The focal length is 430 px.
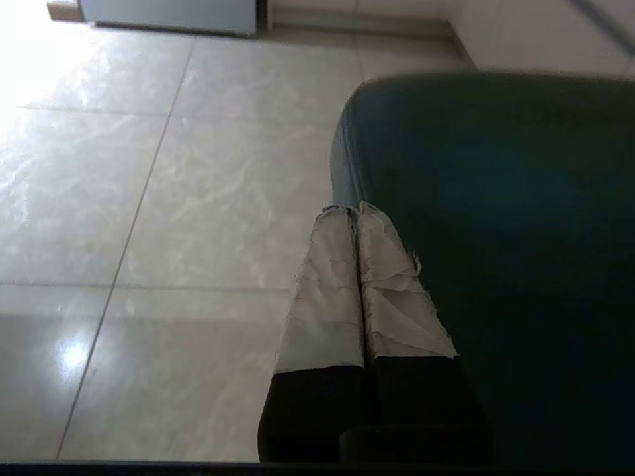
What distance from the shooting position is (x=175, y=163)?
1.102m

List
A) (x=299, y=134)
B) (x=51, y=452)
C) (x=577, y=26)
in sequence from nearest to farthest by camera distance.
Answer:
(x=51, y=452)
(x=577, y=26)
(x=299, y=134)

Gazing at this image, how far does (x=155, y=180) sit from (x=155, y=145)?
0.442ft

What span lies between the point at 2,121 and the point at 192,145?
50.6cm

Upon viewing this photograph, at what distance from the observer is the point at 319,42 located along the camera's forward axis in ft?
5.336

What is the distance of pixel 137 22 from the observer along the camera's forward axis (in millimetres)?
1515

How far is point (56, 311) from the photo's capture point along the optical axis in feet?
2.602

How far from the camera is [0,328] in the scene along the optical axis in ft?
2.491

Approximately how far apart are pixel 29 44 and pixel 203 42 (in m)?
0.559

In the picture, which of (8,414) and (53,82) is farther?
(53,82)

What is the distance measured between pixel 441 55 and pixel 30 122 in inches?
55.48

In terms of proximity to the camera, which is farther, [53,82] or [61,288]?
[53,82]

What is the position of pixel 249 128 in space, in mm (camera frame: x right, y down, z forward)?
(-194, -314, 1235)

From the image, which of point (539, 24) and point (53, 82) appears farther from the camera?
point (53, 82)

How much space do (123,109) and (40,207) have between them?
1.355 ft

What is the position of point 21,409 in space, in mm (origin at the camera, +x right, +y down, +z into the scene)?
(-476, 276, 676)

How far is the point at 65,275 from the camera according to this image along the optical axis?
84.7cm

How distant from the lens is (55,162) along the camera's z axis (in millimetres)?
1050

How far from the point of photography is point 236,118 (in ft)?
4.141

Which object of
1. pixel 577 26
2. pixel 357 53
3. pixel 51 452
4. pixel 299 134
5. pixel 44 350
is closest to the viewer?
pixel 51 452

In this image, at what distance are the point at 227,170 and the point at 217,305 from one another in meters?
0.406

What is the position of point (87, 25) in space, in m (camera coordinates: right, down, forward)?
(-0.818, -0.758, 1.520)

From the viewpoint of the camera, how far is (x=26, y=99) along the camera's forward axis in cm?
120.2
